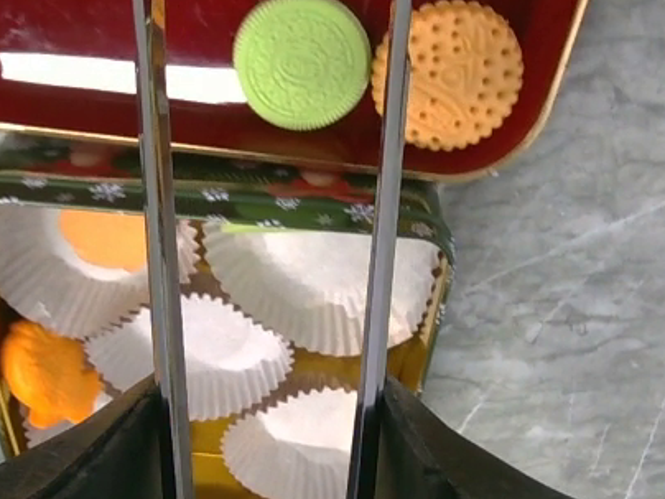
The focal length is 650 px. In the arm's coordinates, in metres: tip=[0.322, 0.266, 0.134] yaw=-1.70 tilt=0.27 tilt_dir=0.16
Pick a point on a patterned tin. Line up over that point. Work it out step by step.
Patterned tin: at (249, 200)
Where the gripper would land: (307, 174)
Gap right in the picture ≈ -0.015 m
Gap up in the picture ≈ 0.010 m (as if seen from straight overhead; perspective puts the point's pixel below the landing spot)
Picture right, in the arm's axes = (cos(yaw), sin(yaw)) = (cos(-1.70), sin(-1.70)) = (-0.129, -0.992)
Picture up, in the arm's axes = (-sin(yaw), cos(yaw)) = (0.992, -0.129)
Move = gap right × picture right + gap up × picture up = -0.015 × (-0.129, -0.992) + 0.010 × (0.992, -0.129) = (0.012, 0.014) m
New position = tip + move = (0.322, 0.266) + (0.012, 0.014) = (0.334, 0.280) m
Distance to move = √(0.012² + 0.014²) = 0.018 m
Lined up to begin with (within 0.02 m)? 0.018 < 0.02, so yes
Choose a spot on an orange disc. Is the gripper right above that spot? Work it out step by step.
Orange disc: at (106, 239)
Where the gripper would land: (307, 174)
Gap right in the picture ≈ -0.075 m
Gap up in the picture ≈ -0.019 m
Picture right, in the arm's axes = (cos(yaw), sin(yaw)) = (cos(-1.70), sin(-1.70)) = (-0.129, -0.992)
Picture up, in the arm's axes = (-sin(yaw), cos(yaw)) = (0.992, -0.129)
Move = gap right × picture right + gap up × picture up = -0.075 × (-0.129, -0.992) + (-0.019) × (0.992, -0.129) = (-0.009, 0.077) m
New position = tip + move = (0.322, 0.266) + (-0.009, 0.077) = (0.313, 0.343) m
Distance to move = √((-0.009)² + 0.077²) = 0.078 m
Lined up (within 0.02 m)? 0.078 ≥ 0.02, so no
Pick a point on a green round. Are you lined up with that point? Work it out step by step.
Green round: at (302, 58)
Where the gripper would land: (307, 174)
Gap right in the picture ≈ -0.001 m
Gap up in the picture ≈ 0.046 m
Picture right, in the arm's axes = (cos(yaw), sin(yaw)) = (cos(-1.70), sin(-1.70)) = (-0.129, -0.992)
Picture up, in the arm's axes = (-sin(yaw), cos(yaw)) = (0.992, -0.129)
Move = gap right × picture right + gap up × picture up = -0.001 × (-0.129, -0.992) + 0.046 × (0.992, -0.129) = (0.046, -0.005) m
New position = tip + move = (0.322, 0.266) + (0.046, -0.005) = (0.368, 0.261) m
Distance to move = √(0.046² + (-0.005)²) = 0.046 m
Lined up (within 0.02 m)? 0.046 ≥ 0.02, so no
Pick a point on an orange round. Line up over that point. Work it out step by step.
Orange round: at (446, 73)
Where the gripper would land: (307, 174)
Gap right in the picture ≈ 0.046 m
Gap up in the picture ≈ 0.042 m
Picture right, in the arm's axes = (cos(yaw), sin(yaw)) = (cos(-1.70), sin(-1.70)) = (-0.129, -0.992)
Picture up, in the arm's axes = (-sin(yaw), cos(yaw)) = (0.992, -0.129)
Move = gap right × picture right + gap up × picture up = 0.046 × (-0.129, -0.992) + 0.042 × (0.992, -0.129) = (0.036, -0.051) m
New position = tip + move = (0.322, 0.266) + (0.036, -0.051) = (0.358, 0.215) m
Distance to move = √(0.036² + (-0.051)²) = 0.062 m
Lined up to begin with (within 0.02 m)? 0.062 ≥ 0.02, so no
